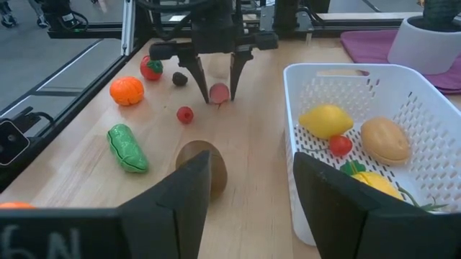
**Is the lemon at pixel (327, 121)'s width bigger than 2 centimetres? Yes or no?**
Yes.

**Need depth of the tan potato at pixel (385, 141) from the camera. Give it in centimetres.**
26 centimetres.

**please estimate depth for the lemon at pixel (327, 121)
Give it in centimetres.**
28 centimetres.

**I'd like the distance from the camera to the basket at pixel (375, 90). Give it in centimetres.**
29 centimetres.

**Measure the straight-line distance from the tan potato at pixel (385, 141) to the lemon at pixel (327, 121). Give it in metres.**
0.06 metres.

